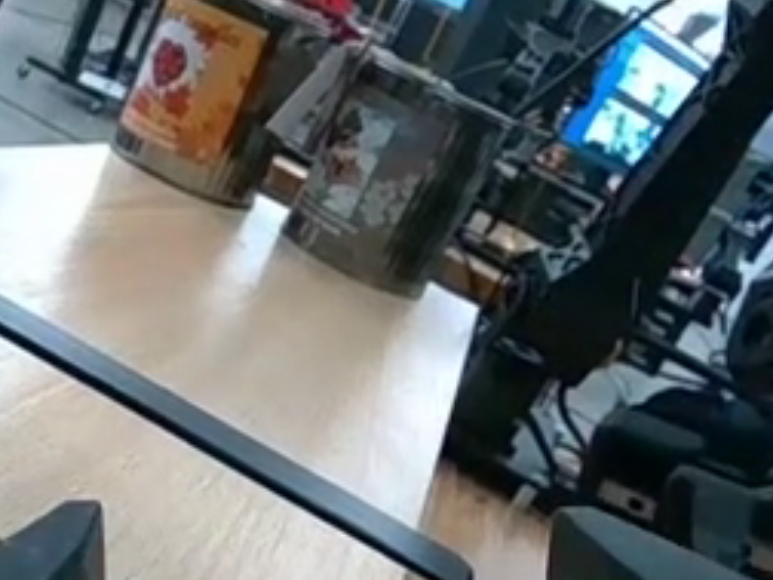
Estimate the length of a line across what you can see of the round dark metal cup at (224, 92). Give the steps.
True size ≈ 6.5 cm
Endpoints: (143, 63), (275, 111)
Apparent size = √((275 − 143)² + (111 − 63)²) = 140 px
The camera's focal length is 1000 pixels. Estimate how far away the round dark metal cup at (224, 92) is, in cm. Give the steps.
Distance = focal length × true size / apparent size = 1000 × 6.5 / 140 = 46.4 cm
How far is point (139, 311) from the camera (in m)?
0.289
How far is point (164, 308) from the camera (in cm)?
30.1
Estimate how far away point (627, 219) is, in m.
0.654
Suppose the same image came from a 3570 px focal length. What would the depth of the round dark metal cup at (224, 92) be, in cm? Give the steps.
Distance = focal length × true size / apparent size = 3570 × 6.5 / 140 = 165.8 cm
